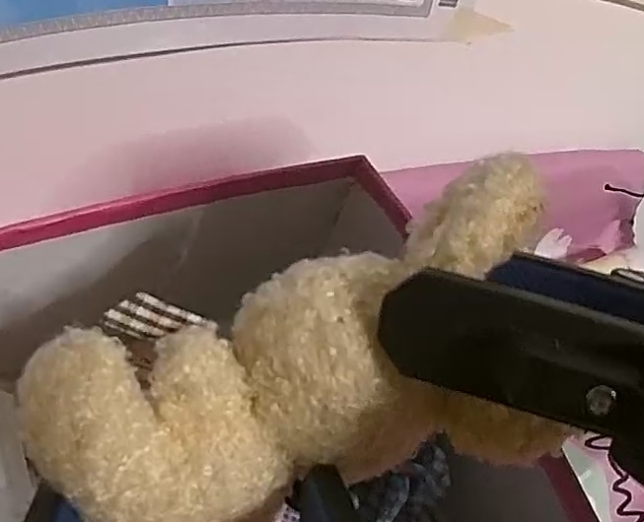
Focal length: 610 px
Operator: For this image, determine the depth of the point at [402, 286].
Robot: 99 millimetres.
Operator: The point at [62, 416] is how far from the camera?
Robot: 95 millimetres.
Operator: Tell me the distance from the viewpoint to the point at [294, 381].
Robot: 104 millimetres.
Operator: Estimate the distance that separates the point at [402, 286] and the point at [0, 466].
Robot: 150 millimetres.
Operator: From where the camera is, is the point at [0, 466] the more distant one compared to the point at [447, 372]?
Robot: Yes.
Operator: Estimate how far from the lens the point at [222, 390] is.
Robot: 103 millimetres.
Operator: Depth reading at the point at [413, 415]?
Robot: 109 millimetres.
